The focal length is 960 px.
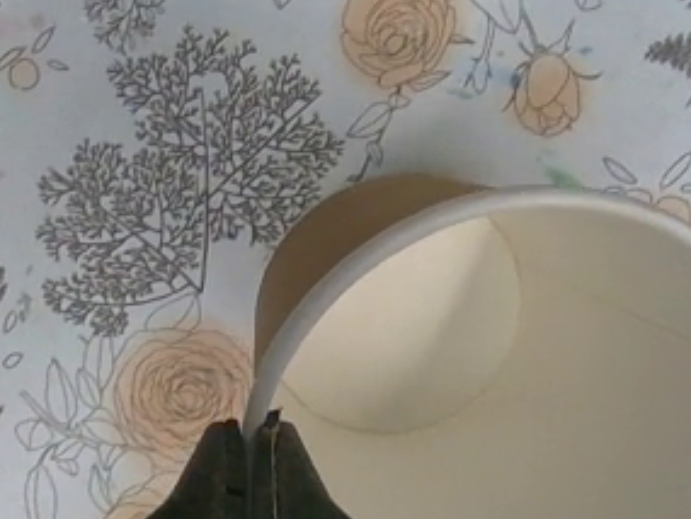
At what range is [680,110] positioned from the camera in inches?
9.43

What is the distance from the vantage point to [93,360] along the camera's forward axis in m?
0.240

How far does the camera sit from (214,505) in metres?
0.103

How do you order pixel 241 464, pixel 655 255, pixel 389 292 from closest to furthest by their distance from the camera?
pixel 241 464 < pixel 655 255 < pixel 389 292

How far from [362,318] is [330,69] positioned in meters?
0.060

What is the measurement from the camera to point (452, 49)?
0.234 metres

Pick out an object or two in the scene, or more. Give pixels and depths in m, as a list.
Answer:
- takeout coffee (554, 384): 0.210 m

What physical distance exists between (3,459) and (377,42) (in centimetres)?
14.3

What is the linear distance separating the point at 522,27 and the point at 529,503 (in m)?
0.112

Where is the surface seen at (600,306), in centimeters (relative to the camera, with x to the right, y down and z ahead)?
(5.0, 1.0, 19.5)

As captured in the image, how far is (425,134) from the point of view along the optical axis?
0.775ft

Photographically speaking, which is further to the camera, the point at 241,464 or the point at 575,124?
the point at 575,124

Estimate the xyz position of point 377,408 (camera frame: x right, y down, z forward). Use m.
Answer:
(0.007, 0.036, 0.231)

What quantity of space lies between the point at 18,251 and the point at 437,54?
114mm

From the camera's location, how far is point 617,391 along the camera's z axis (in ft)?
0.624

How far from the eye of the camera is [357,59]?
23.2cm

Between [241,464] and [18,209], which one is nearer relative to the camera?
[241,464]

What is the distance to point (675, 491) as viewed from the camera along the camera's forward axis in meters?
0.170
